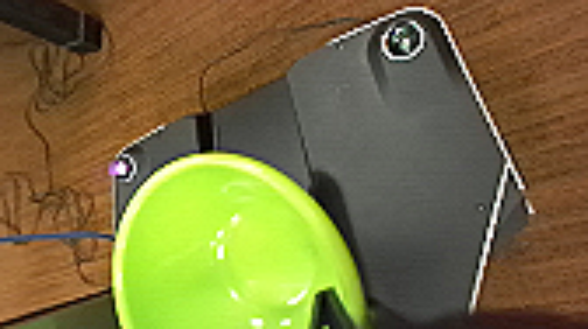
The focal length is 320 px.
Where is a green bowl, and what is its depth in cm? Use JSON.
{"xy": [232, 246], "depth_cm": 17.1}
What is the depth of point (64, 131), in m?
1.071
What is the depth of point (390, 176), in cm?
40.7
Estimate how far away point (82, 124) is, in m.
1.039
